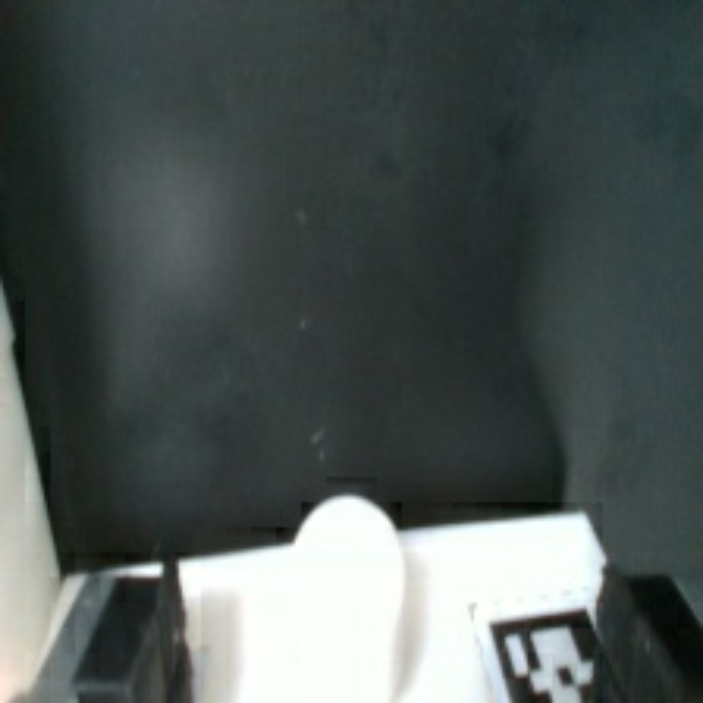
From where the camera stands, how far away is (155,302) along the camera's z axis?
0.308 ft

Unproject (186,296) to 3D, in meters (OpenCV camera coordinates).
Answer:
(-0.032, -0.005, 0.094)

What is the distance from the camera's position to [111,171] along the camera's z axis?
8.7 cm

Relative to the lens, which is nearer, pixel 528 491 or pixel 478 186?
pixel 478 186

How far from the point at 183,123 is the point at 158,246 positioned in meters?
0.014

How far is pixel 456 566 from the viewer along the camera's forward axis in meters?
0.097

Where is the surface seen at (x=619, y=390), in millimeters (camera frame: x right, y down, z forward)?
(59, 6, 112)

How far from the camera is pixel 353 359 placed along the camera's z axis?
10.2cm

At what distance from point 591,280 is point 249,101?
0.235 ft

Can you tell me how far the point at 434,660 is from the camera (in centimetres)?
8.5

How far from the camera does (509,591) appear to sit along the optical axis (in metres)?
0.092

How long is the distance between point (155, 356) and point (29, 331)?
22 mm

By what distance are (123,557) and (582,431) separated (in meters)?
0.103

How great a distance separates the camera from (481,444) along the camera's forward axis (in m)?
0.111

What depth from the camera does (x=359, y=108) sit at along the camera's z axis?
3.49 inches

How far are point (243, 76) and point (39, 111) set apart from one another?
1.33 inches

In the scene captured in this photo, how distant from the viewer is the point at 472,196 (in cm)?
9.5

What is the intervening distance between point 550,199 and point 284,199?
2.04 inches

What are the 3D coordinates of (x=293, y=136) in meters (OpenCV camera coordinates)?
(-0.011, -0.021, 0.089)

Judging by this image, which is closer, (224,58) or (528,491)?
(224,58)

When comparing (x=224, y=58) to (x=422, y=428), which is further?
(x=422, y=428)
